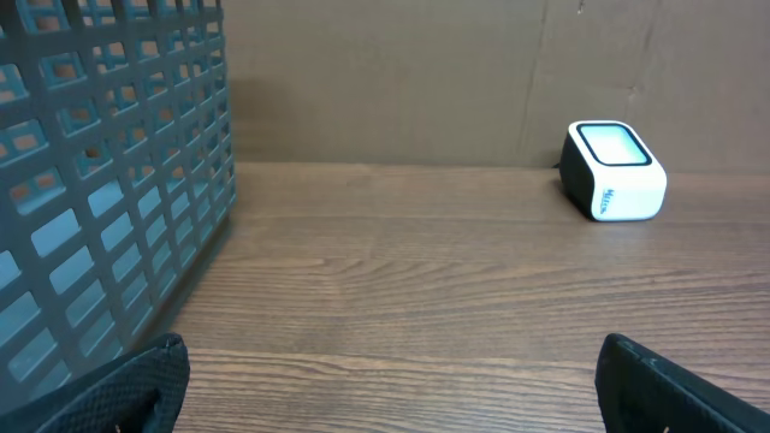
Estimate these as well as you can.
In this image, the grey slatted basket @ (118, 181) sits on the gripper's left.
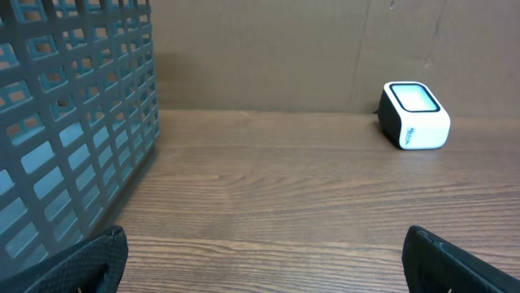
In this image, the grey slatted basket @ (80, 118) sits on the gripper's left.
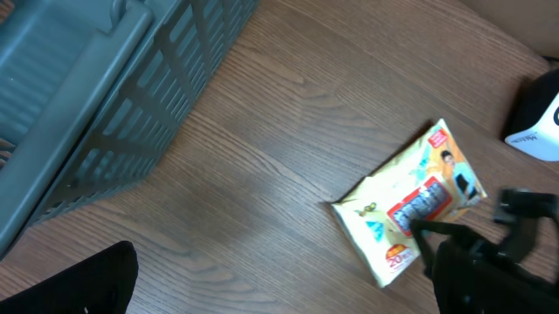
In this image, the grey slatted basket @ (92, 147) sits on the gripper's left.
